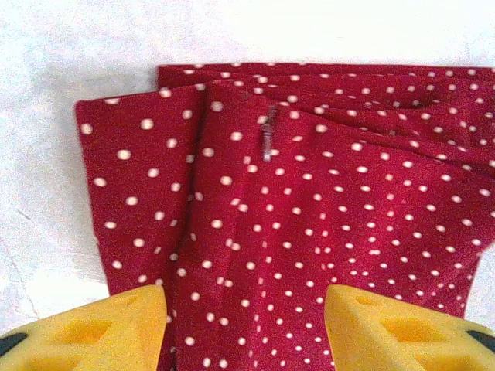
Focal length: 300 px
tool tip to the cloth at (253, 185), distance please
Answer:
My estimate: 49 millimeters.
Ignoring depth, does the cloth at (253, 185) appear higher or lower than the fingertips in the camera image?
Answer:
In the camera image, the cloth at (253, 185) appears higher than the fingertips.
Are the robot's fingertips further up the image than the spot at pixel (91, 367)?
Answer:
Yes.
